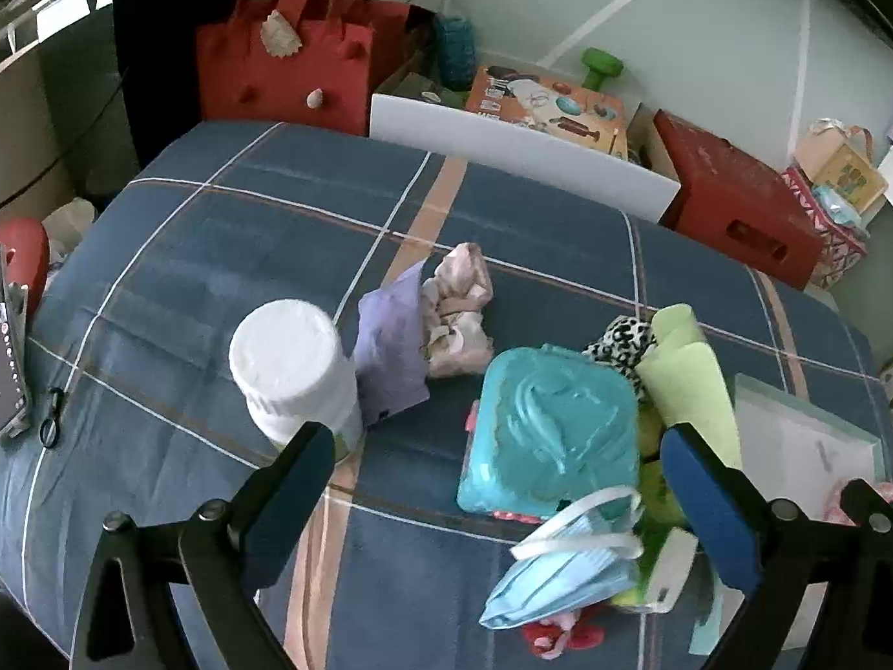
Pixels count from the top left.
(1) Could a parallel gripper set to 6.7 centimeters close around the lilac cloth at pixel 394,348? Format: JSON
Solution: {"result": true}
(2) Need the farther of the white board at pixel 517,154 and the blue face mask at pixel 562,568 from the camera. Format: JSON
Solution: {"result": "white board"}
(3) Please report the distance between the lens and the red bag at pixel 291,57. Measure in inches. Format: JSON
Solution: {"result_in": 15}
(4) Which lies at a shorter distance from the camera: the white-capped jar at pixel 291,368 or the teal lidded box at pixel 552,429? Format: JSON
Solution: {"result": "white-capped jar"}
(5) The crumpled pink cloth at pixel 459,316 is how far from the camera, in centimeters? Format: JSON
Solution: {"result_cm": 27}
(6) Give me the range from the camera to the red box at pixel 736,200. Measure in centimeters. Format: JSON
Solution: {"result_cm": 52}
